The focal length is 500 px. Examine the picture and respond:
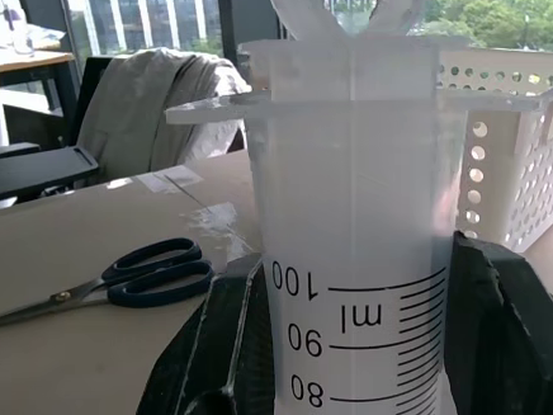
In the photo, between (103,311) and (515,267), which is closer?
(515,267)

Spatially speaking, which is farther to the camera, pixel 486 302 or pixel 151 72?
pixel 151 72

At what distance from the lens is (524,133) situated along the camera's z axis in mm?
277

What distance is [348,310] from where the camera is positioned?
79 mm

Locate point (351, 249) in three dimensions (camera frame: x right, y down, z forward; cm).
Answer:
(1.2, 0.7, 7.6)

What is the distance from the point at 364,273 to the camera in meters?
0.08

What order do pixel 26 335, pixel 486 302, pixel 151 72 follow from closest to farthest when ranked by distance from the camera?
pixel 486 302
pixel 26 335
pixel 151 72

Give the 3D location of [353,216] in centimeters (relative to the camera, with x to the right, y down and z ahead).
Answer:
(1.2, 0.1, 7.5)

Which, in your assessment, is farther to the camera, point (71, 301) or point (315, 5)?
point (71, 301)

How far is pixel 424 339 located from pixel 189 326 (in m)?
0.04

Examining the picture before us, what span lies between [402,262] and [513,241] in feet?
0.93

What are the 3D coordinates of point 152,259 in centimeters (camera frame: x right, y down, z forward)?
(-9.9, 4.2, 40.4)

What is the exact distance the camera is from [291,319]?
0.08 m

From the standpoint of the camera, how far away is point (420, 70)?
0.236 feet

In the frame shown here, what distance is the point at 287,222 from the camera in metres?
0.08

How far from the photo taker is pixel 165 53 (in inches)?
45.17

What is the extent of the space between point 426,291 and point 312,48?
0.139ft

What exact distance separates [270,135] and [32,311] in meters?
0.32

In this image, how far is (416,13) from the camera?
7.6 cm

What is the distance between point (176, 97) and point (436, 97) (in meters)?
1.09

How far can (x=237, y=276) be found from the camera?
83mm

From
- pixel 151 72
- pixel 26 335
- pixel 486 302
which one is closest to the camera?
pixel 486 302
